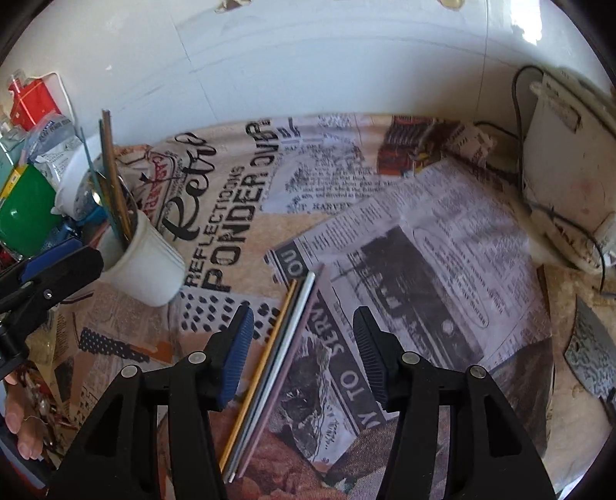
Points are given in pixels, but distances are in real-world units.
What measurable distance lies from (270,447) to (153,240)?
23.6 centimetres

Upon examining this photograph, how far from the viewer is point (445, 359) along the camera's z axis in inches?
6.77

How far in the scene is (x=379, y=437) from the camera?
150mm

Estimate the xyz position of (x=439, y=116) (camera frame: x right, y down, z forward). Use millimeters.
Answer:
(216, -214, 279)

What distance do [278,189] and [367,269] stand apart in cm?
16.6

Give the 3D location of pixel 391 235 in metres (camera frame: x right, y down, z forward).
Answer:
(0.098, -0.020, 0.246)

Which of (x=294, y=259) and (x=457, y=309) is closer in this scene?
(x=457, y=309)

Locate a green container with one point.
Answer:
[23, 208]

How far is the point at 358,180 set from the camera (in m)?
0.30

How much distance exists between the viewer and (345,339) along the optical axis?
20.2 cm

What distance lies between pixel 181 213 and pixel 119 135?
0.30 meters

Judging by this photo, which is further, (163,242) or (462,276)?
(163,242)

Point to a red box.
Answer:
[31, 104]

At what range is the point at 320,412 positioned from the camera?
0.567 feet

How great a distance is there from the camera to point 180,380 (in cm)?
6.3

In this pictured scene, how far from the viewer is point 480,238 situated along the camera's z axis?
220 mm

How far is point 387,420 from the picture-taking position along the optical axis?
0.16m

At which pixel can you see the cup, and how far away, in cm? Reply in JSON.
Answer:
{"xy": [150, 265], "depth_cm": 21.5}

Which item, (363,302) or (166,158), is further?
(166,158)

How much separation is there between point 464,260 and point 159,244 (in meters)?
0.34

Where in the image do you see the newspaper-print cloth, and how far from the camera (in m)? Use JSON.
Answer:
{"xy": [424, 250], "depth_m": 0.230}
